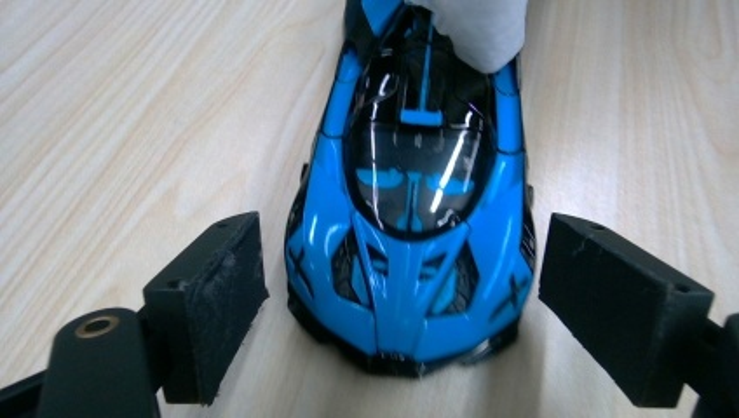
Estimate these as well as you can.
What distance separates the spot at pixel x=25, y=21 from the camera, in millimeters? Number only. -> 189
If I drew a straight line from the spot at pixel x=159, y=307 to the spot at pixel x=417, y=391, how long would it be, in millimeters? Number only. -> 73
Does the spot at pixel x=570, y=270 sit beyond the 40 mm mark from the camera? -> Yes
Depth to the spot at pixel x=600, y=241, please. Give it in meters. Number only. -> 0.075
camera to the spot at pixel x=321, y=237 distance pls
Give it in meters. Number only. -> 0.090
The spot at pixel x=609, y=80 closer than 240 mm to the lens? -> Yes
